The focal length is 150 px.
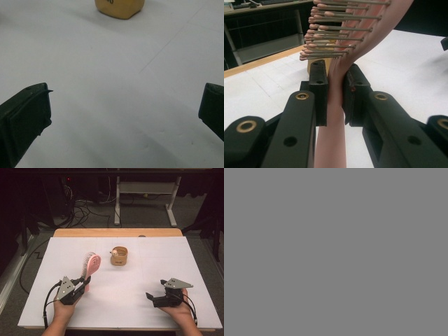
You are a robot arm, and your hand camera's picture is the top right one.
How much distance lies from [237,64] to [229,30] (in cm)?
32.6

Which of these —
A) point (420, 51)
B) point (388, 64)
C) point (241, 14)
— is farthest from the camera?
point (241, 14)

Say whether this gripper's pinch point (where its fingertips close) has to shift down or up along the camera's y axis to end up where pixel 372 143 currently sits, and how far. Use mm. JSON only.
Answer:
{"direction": "down", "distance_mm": 34}

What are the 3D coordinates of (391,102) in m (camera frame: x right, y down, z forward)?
(0.027, 0.009, 0.076)

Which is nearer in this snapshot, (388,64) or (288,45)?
(388,64)

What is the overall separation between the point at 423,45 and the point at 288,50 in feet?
1.373

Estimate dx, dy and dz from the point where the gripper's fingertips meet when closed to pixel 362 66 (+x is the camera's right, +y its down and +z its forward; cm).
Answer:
(6.5, -3.5, 24.9)

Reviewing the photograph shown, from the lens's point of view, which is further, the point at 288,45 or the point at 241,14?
the point at 288,45

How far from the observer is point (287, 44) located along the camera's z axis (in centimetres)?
172.5

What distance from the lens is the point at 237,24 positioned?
1382 millimetres

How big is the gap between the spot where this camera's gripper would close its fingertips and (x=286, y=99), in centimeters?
18.5

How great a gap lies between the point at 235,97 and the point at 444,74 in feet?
1.346

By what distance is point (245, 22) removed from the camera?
1426 mm

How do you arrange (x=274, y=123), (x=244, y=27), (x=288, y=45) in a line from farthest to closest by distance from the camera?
(x=288, y=45)
(x=244, y=27)
(x=274, y=123)

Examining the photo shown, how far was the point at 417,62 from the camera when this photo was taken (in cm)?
36.5

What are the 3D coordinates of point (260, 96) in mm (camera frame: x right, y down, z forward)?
(-143, 23, 278)

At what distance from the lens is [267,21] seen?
5.102 feet

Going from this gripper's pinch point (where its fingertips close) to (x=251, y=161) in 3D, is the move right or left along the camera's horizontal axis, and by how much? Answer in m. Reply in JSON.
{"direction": "left", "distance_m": 0.025}

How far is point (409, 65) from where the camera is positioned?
13.92 inches

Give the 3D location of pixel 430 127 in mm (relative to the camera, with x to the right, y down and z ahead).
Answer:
(38, 18, 64)

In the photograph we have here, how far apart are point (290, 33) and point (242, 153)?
6.207 feet

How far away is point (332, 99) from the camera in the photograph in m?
0.103

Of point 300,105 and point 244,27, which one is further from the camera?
point 244,27

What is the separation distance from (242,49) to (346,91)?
65.99 inches

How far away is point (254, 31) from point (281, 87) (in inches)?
59.66

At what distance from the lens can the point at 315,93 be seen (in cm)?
8.8

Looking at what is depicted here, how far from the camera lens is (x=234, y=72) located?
1.344 feet
